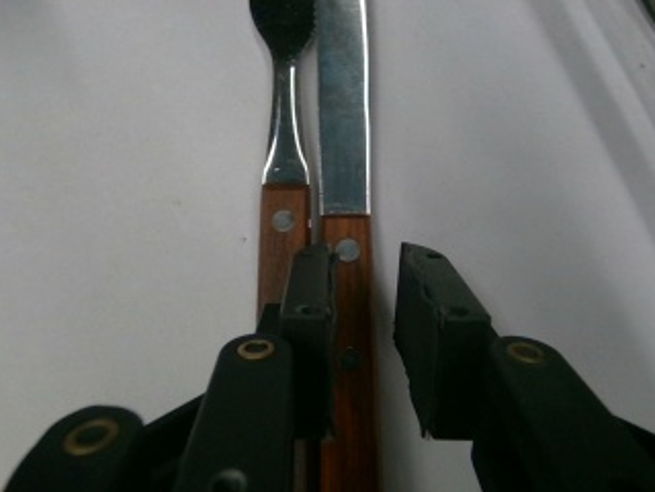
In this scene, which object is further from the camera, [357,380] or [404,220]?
[404,220]

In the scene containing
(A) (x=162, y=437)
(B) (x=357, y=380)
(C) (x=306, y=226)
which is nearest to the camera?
(A) (x=162, y=437)

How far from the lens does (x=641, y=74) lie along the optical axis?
5.00 inches

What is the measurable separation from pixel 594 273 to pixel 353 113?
0.256 feet

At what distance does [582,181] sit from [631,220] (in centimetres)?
1.7

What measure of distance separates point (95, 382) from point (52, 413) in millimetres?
13

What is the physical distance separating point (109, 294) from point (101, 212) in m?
0.023

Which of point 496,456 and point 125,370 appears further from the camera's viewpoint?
point 125,370

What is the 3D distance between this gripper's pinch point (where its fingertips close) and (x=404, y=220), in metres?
0.021

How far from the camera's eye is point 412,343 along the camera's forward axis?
8.4cm

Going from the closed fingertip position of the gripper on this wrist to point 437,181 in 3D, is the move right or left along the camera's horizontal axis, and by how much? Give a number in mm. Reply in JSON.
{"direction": "right", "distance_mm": 23}

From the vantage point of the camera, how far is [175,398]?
0.375 feet

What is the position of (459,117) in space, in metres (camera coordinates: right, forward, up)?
(0.037, 0.125, 0.036)

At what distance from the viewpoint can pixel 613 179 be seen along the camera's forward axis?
0.403 ft

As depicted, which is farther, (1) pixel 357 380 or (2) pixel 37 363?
(2) pixel 37 363

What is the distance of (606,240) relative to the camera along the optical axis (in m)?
0.120

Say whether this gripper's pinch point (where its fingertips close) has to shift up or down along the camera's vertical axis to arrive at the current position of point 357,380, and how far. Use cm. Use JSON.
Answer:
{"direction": "down", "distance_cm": 2.1}

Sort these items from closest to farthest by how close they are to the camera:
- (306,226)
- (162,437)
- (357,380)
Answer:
(162,437) → (357,380) → (306,226)

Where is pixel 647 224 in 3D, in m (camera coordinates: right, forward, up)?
(0.087, 0.121, 0.006)

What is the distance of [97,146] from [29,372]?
0.063 metres

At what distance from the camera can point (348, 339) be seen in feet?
0.309

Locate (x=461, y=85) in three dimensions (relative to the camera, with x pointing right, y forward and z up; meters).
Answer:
(0.038, 0.127, 0.046)

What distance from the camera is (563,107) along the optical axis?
0.413ft

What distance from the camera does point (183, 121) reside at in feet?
0.411

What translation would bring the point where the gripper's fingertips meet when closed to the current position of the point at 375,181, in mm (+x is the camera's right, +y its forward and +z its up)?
(6, 10, 24)

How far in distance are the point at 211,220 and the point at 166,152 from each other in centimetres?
2.4

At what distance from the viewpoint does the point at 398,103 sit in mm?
126
